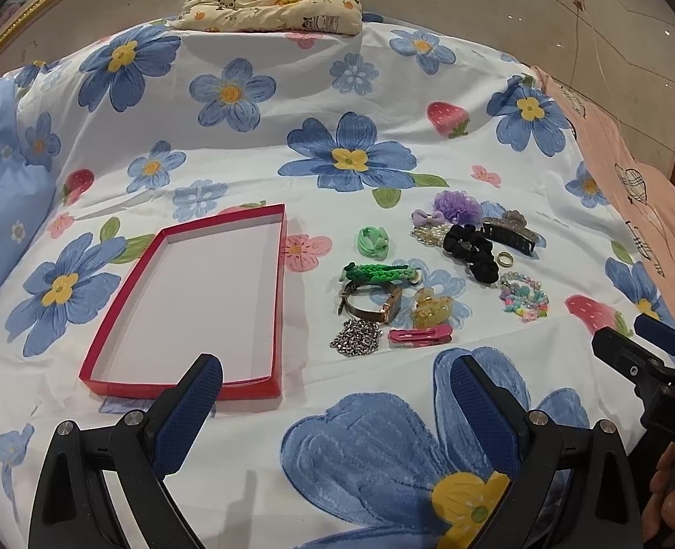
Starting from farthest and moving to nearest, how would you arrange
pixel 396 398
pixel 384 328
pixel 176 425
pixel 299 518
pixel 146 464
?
pixel 384 328, pixel 396 398, pixel 299 518, pixel 176 425, pixel 146 464

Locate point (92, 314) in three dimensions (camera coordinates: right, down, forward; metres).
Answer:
(-0.324, 0.052, 0.272)

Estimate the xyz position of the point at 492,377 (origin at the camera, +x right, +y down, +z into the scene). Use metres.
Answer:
(0.128, 0.084, 0.200)

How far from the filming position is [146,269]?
341 mm

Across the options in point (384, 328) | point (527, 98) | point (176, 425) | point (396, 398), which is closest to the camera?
point (176, 425)

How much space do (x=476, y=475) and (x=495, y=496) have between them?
0.023 m

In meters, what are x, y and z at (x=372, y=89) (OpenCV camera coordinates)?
(0.081, -0.424, 0.555)

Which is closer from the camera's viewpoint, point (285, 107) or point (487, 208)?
point (487, 208)

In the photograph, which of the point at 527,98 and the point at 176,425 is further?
the point at 527,98

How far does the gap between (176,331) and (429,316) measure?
25.6 centimetres

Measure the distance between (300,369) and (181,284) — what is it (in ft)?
0.663

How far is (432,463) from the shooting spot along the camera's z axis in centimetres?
15.3

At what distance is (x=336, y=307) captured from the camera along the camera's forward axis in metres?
0.287

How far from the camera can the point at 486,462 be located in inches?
5.79

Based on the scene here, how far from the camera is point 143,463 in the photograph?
0.149 feet

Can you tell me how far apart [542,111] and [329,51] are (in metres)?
0.565

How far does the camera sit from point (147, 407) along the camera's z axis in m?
0.190

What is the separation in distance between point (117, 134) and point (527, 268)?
818mm

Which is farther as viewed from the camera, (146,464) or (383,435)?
(383,435)

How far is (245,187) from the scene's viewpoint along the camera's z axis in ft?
1.589

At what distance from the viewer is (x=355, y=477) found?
0.148 metres

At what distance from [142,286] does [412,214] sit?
0.402m

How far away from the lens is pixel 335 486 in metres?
0.144
